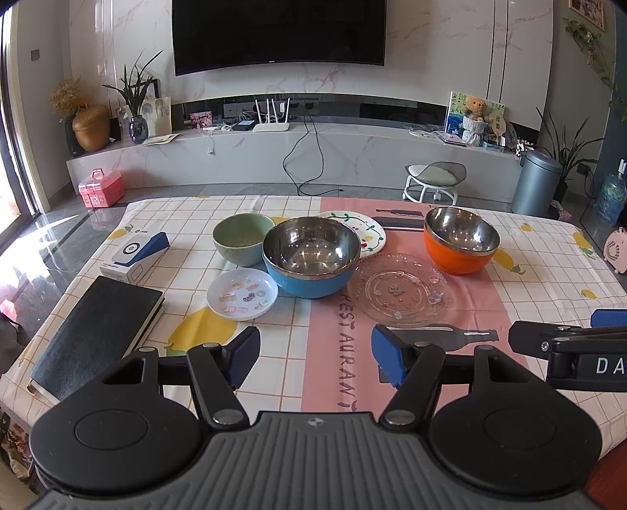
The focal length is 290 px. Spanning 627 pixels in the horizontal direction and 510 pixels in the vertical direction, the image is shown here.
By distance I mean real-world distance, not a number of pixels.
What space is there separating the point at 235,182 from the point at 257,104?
0.47 m

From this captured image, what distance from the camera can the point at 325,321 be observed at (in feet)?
1.15

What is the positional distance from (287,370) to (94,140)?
2.08 meters

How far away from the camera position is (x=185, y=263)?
0.43 metres

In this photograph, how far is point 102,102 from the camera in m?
1.42

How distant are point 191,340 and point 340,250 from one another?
225 millimetres

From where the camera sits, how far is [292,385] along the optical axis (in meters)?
0.28

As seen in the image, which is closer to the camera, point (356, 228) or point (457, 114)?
point (356, 228)

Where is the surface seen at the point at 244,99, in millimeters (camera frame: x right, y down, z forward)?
(-405, -941, 1480)

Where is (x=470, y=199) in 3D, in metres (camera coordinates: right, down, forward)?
(0.892, -0.361, 1.481)

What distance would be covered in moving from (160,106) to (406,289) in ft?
6.00

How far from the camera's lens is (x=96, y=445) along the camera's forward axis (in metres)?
0.04

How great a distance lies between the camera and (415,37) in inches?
46.15

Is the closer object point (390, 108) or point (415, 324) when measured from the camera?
point (415, 324)

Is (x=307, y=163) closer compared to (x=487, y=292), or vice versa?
(x=487, y=292)

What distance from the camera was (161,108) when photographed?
146.4cm

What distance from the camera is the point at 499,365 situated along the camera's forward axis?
7.8 cm
